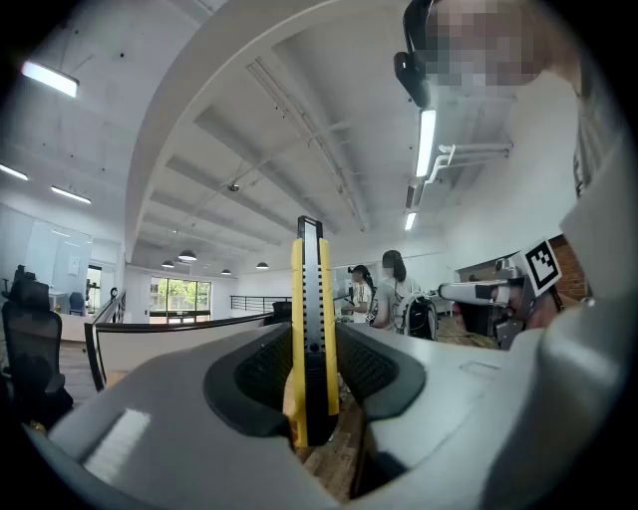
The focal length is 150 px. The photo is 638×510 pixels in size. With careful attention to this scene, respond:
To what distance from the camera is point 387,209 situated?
14.777ft

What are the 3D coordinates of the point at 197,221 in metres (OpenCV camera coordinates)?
(-4.121, -1.100, 4.380)

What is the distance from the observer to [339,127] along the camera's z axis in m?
1.906

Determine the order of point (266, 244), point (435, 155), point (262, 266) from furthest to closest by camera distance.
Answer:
point (266, 244) > point (262, 266) > point (435, 155)

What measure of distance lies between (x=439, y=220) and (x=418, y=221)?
34.67 inches

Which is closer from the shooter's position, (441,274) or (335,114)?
(335,114)

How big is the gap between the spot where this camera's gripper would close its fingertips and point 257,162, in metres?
3.233

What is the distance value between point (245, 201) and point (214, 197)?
892mm

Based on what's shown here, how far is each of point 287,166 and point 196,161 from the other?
6.487ft

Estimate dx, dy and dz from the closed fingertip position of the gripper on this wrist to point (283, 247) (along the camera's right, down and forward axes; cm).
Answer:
(-150.0, -31.1, 657.6)

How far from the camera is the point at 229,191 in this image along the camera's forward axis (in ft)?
11.406

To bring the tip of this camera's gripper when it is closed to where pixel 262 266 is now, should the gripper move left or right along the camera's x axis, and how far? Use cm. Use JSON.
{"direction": "left", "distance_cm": 227.3}

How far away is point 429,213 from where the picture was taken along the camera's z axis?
4170mm

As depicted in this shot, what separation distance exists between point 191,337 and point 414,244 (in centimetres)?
630.5

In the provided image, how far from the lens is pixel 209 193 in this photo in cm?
341.0

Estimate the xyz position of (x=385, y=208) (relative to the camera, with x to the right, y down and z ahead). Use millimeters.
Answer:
(2176, -1419, 4432)

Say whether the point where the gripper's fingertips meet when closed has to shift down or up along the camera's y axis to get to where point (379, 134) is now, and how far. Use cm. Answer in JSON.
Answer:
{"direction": "up", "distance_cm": 199.0}

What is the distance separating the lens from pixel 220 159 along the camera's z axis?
2485mm

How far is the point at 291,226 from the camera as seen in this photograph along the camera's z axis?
5.971 m

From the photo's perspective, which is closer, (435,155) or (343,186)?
(435,155)

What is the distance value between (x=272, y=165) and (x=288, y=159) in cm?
37.9

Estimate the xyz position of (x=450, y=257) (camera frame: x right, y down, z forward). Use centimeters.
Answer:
(479.3, 15.4, 437.2)

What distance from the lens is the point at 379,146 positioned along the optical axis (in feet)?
7.285

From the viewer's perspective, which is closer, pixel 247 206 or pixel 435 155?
pixel 435 155

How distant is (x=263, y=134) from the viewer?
2059mm

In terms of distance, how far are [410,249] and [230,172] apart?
6.109 meters

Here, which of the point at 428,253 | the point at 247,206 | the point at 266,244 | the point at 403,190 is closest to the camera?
the point at 403,190
